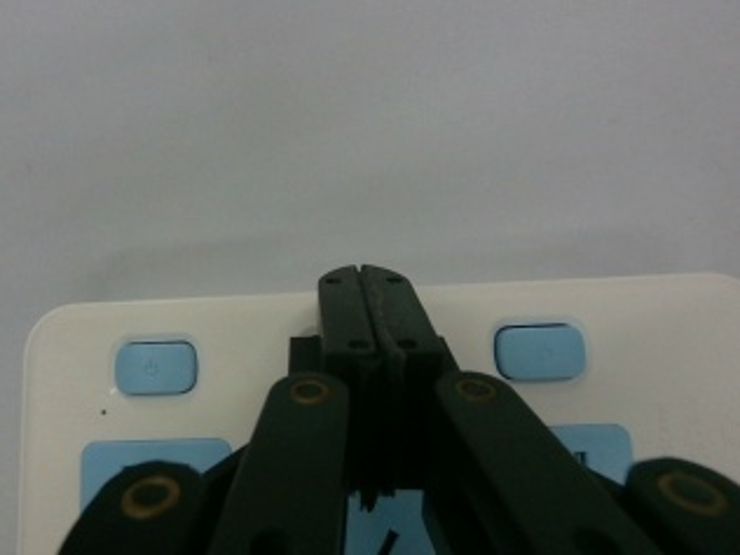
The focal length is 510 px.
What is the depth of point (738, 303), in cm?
10.9
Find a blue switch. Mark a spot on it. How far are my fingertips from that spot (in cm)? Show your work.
Where the fingertips would meet: at (362, 308), depth ≈ 11.4 cm
Blue switch: at (539, 354), depth ≈ 10.8 cm
Forward = object depth - fingertip depth = 10.8 - 11.4 = -0.6 cm
Right of the fingertips ≈ 3.8 cm
Down from the fingertips ≈ 1.0 cm
Total distance = sqrt(forward^2 + right^2 + down^2) = sqrt((-0.6)^2 + 3.8^2 + 1.0^2) = 4.0 cm
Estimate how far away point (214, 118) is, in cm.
15.8
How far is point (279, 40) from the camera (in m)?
0.16
